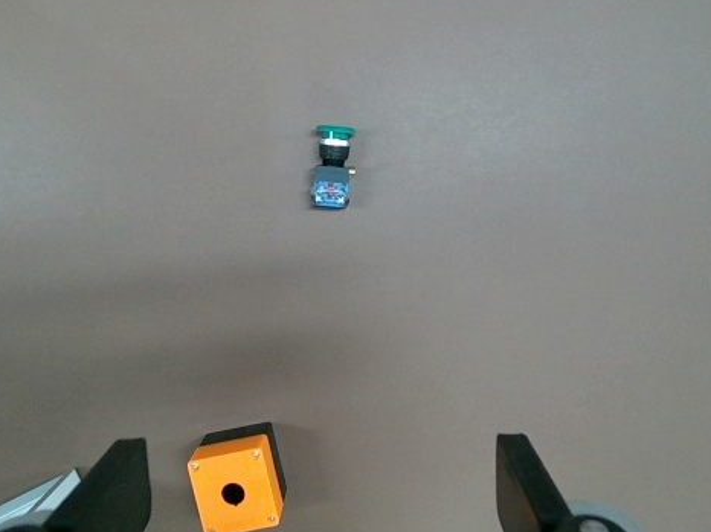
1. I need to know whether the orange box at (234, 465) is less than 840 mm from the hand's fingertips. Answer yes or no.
Yes
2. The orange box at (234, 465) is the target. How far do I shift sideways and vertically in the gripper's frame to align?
Left: 105 mm, down: 202 mm
